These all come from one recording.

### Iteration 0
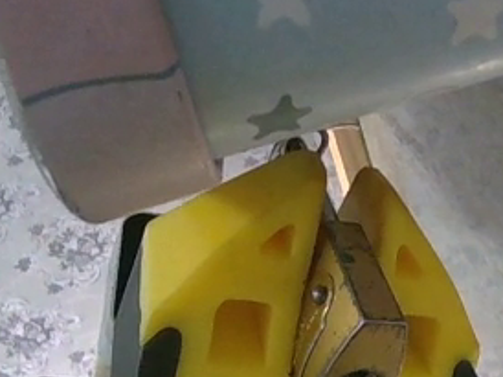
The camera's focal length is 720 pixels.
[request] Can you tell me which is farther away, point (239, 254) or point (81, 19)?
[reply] point (239, 254)

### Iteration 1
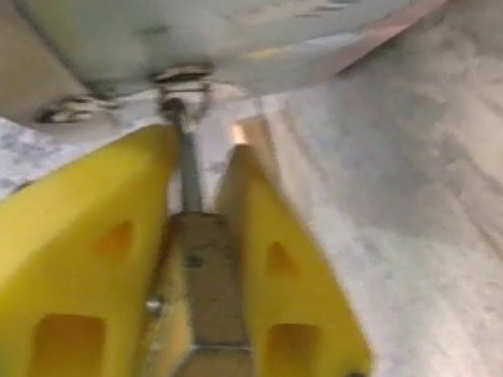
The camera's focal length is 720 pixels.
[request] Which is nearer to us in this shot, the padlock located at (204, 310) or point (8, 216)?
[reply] padlock located at (204, 310)
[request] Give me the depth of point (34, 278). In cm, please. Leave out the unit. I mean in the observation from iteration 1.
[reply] 9.7
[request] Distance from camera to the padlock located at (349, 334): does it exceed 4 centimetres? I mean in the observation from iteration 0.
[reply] yes

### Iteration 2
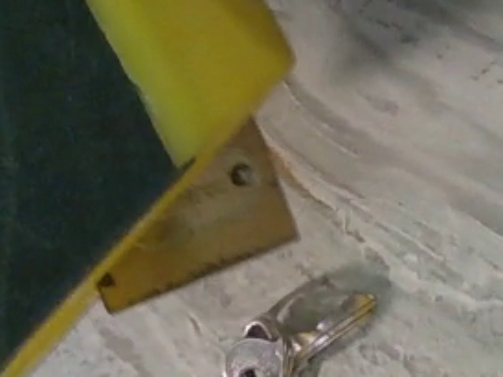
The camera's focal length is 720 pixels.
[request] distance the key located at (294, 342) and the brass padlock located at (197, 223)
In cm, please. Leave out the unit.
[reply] 4.5
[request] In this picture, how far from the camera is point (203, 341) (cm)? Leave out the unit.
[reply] 15.0
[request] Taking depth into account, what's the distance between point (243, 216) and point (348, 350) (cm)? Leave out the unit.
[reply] 4.1
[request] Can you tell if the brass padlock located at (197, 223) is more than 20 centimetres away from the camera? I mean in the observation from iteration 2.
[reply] no

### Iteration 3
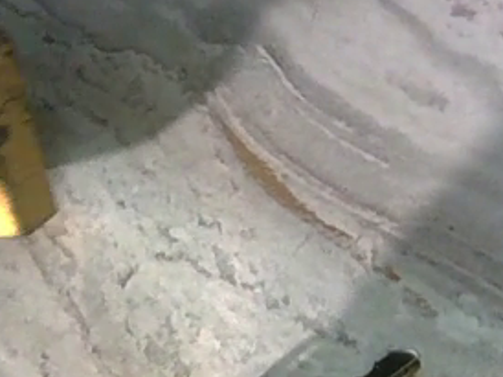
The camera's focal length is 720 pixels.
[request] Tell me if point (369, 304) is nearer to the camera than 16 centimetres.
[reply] yes
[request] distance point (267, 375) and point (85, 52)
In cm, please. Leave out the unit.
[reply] 5.3
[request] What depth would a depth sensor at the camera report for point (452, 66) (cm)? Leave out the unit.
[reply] 9.2

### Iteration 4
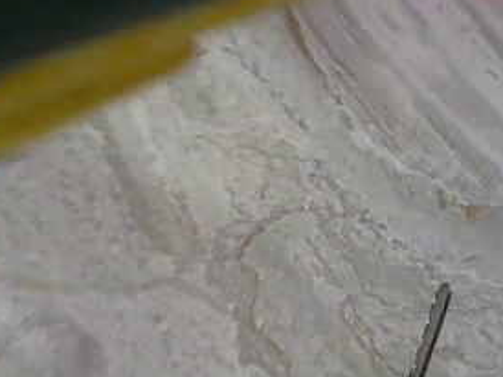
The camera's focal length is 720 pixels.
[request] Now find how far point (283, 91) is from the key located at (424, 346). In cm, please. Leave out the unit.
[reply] 7.3
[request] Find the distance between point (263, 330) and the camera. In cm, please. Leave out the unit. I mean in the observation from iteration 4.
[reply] 17.9
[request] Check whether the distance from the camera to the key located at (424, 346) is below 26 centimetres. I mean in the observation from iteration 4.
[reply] yes
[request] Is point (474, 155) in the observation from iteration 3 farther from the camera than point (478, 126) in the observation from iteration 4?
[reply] no
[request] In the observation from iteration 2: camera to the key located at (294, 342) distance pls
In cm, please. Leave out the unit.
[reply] 13.7
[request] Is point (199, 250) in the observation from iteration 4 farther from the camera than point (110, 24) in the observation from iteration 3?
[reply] yes
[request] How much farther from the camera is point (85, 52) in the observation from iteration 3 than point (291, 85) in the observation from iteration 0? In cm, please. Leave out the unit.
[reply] 3.5
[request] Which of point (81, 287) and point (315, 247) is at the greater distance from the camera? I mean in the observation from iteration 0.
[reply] point (81, 287)
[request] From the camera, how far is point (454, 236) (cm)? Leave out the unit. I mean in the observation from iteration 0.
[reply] 23.0
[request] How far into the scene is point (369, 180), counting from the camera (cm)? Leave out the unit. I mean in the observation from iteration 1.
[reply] 20.5
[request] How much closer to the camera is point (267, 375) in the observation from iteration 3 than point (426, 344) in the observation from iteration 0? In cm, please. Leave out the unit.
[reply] 2.6
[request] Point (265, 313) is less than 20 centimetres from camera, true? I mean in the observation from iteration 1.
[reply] yes
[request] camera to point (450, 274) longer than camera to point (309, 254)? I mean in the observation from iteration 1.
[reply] yes
